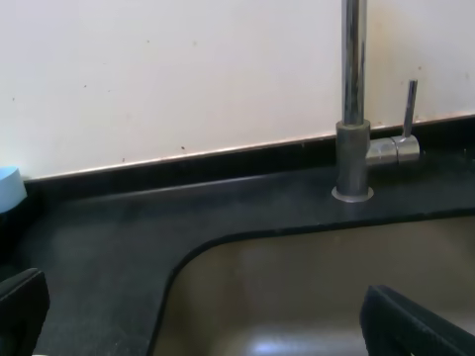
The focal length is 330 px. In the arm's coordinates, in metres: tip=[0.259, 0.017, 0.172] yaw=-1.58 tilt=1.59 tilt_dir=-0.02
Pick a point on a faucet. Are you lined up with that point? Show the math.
Faucet: pixel (351, 109)
Spot straight below the gripper: below the image
Gap right in the image ≈ 0.153 m
Gap up in the image ≈ 0.295 m
Image right, in the arm's axes = (cos(yaw), sin(yaw)) = (cos(-1.58), sin(-1.58)) = (-0.009, -1.000)
Image up, in the arm's axes = (-sin(yaw), cos(yaw)) = (1.000, -0.009)
Move = gap right × image right + gap up × image up = 0.153 × (-0.009, -1.000) + 0.295 × (1.000, -0.009) = (0.294, -0.156) m
Target = tip + move = (0.259, 0.017) + (0.294, -0.156) = (0.553, -0.139) m
Distance to move = √(0.294² + (-0.156)²) = 0.333 m
Lined up (within 0.02 m)? 0.333 ≥ 0.02, so no
